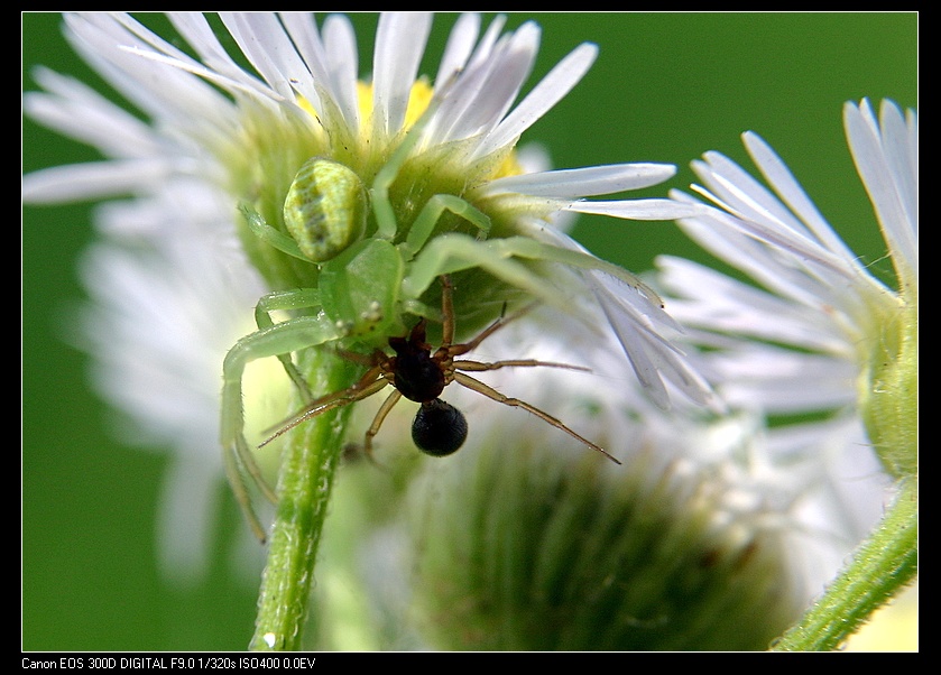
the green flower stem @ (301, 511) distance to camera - 0.045 meters.
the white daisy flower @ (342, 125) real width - 0.018 meters.
